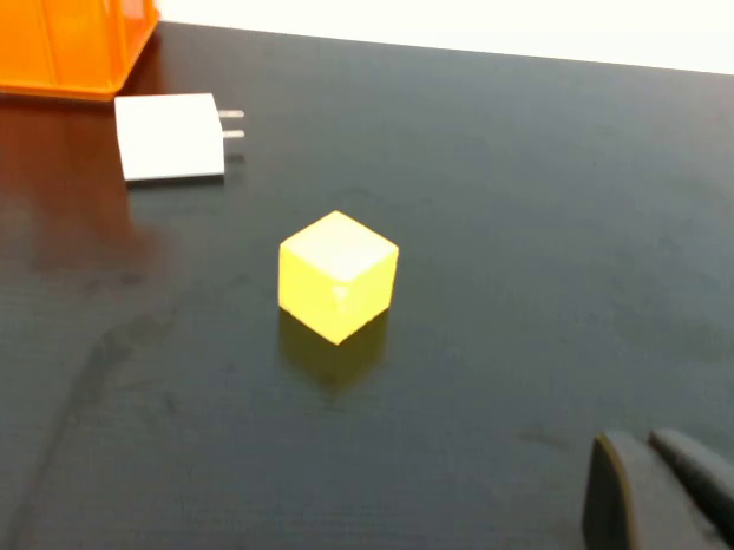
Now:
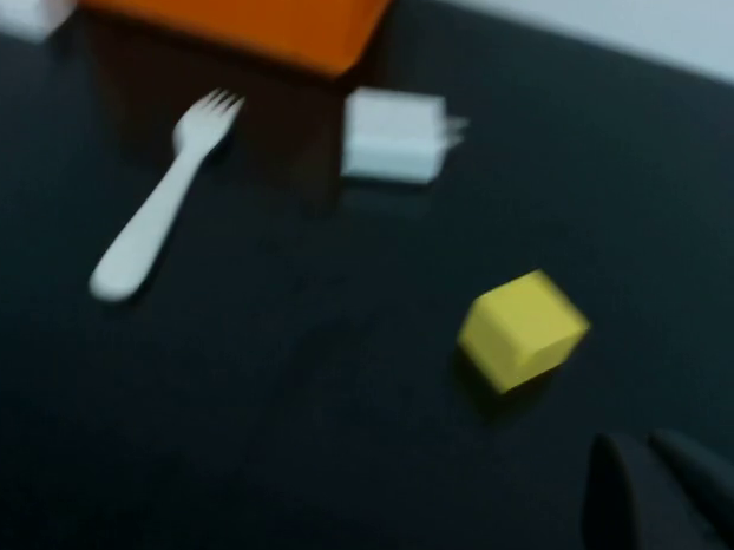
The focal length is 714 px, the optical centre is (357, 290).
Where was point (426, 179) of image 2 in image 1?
[217, 170]
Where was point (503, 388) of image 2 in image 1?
[337, 338]
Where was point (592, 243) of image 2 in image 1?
[399, 199]
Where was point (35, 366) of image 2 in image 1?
out of view
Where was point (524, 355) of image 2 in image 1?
[341, 287]
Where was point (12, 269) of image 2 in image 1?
out of view
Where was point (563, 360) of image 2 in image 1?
[392, 301]
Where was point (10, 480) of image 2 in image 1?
out of view
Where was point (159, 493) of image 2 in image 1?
out of view
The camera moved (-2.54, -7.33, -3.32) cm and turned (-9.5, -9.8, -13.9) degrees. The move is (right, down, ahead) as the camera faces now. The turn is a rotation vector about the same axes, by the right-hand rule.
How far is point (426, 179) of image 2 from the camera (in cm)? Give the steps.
Match in image 1: (217, 170)
Lens distortion: small
Corrected for the turn = (217, 170) rotated by (9.5, 9.8, 13.9) degrees = (385, 31)
Disparity in y = 31 - 179 = -148 px
Pixels from centre = 31 - 290 = -259 px
Depth = (focal length × move down - pixels from centre × move ahead) / disparity = (714 × (-7.33) - (-259) × (-3.32)) / (-148) = (-5233.62 - 859.88) / (-148) = -6093.5 / (-148) = 41.2 cm
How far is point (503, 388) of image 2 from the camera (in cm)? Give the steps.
Match in image 1: (337, 338)
Lens distortion: small
Corrected for the turn = (337, 338) rotated by (9.5, 9.8, 13.9) degrees = (462, 229)
Disparity in y = 229 - 388 = -159 px
Pixels from centre = 229 - 290 = -61 px
Depth = (focal length × move down - pixels from centre × move ahead) / disparity = (714 × (-7.33) - (-61) × (-3.32)) / (-159) = (-5233.62 - 202.52) / (-159) = -5436.14 / (-159) = 34.2 cm
